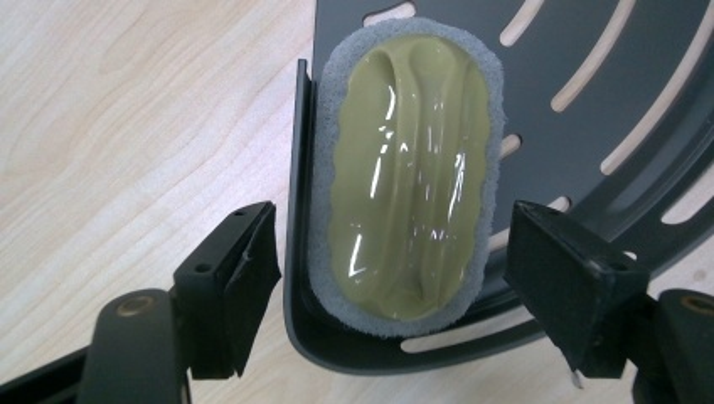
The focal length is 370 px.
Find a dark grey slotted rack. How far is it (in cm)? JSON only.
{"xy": [623, 199], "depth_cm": 18.0}
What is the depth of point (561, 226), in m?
0.08
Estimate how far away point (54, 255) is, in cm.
18.3
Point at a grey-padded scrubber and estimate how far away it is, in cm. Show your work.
Position in the image: (393, 29)
Edge pixels: (314, 172), (495, 183)
Size in pixels = sqrt((495 - 314)^2 + (183 - 172)^2) = 181 px
Physical size ≈ 7.8 cm
Distance from the camera = focal length * physical size / size in pixels = 370 * 7.8 / 181 = 15.9 cm
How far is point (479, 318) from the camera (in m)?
0.18
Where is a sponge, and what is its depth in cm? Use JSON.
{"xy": [398, 261], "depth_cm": 14.4}
